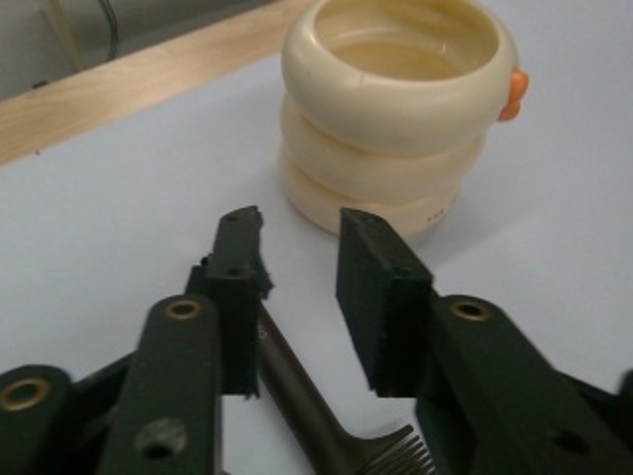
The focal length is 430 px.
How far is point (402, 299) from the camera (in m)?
0.079
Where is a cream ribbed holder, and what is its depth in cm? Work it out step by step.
Location: (359, 143)
Endpoints: (282, 115), (498, 120)
Size in the image = sqrt((498 - 282)^2 + (120 - 115)^2) = 216 px
True size ≈ 9.4 cm
Depth = focal length * true size / size in the image = 430 * 9.4 / 216 = 18.7 cm
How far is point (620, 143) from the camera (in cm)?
27.8
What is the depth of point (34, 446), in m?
0.051
